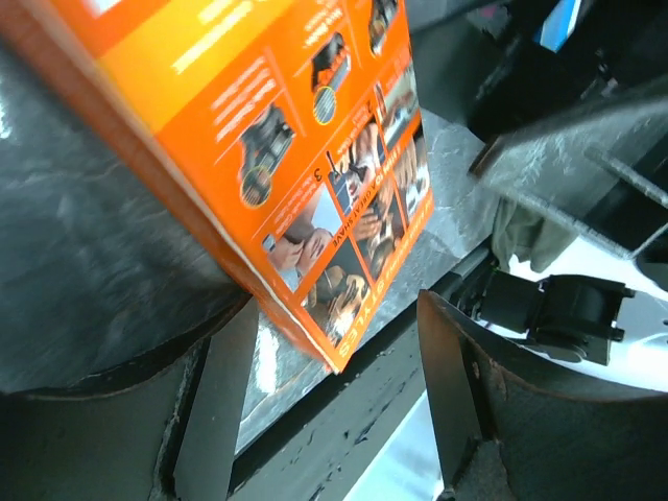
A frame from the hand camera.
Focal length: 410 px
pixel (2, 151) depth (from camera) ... 3.1 in
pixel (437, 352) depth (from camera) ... 4.7 in
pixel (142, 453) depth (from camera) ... 2.6 in
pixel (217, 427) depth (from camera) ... 4.1 in
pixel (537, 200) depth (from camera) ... 5.2 in
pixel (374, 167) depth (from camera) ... 5.8 in
